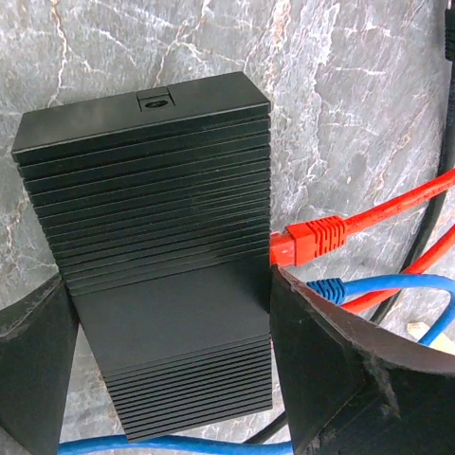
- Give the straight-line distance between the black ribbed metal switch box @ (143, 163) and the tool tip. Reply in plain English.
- Straight-line range from the fingertips to the black ribbed metal switch box: 5.4 cm.
